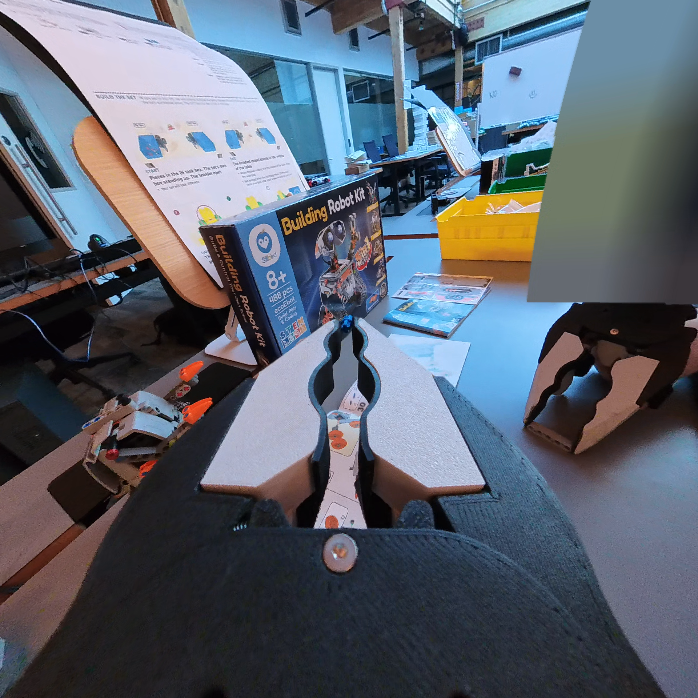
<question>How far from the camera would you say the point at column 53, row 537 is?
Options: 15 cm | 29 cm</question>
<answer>29 cm</answer>
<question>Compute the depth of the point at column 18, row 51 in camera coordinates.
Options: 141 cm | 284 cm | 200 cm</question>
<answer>284 cm</answer>
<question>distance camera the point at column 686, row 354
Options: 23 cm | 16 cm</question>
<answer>23 cm</answer>
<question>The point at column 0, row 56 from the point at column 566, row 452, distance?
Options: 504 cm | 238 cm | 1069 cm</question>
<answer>504 cm</answer>
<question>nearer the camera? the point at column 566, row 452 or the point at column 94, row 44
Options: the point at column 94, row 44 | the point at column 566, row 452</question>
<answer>the point at column 566, row 452</answer>
